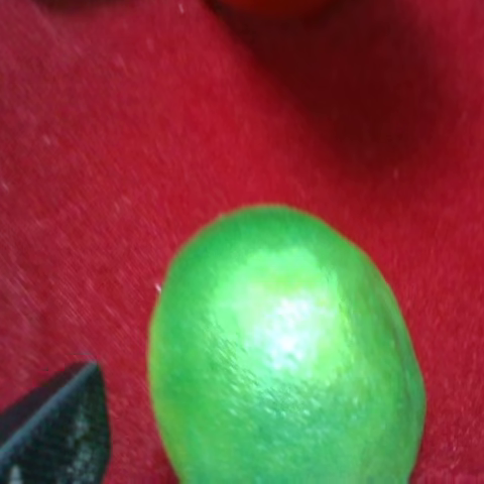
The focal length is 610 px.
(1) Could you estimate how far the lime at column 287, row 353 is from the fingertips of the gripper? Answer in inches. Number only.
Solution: 0.5
